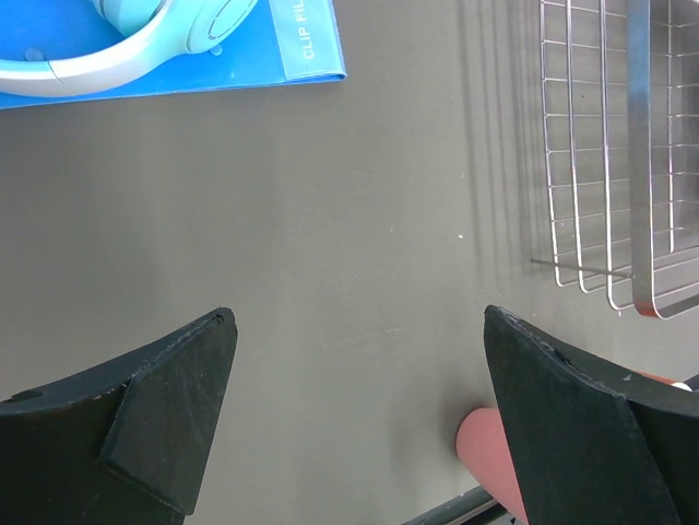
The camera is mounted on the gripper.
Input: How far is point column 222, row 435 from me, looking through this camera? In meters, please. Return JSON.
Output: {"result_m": 0.270}
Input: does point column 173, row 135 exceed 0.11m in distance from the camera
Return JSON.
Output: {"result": true}
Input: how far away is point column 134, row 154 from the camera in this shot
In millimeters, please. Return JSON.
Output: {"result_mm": 235}
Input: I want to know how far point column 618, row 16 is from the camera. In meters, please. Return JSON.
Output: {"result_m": 0.432}
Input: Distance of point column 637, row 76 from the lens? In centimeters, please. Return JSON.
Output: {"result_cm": 28.3}
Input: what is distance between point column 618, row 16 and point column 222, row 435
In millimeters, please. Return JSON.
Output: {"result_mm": 532}
